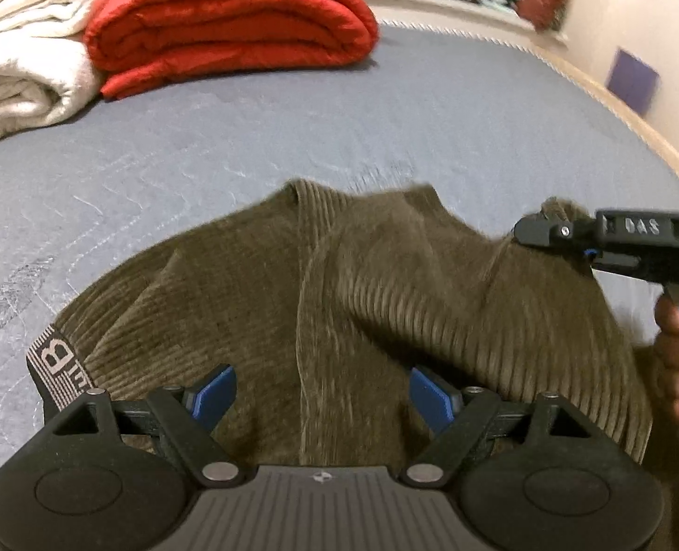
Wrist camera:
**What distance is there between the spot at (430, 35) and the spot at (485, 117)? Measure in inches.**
~26.8 inches.

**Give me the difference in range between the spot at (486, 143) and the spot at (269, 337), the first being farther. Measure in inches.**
~9.4 inches.

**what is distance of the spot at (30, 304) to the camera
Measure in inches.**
~9.9 inches.

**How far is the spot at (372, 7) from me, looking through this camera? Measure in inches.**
~37.3 inches.

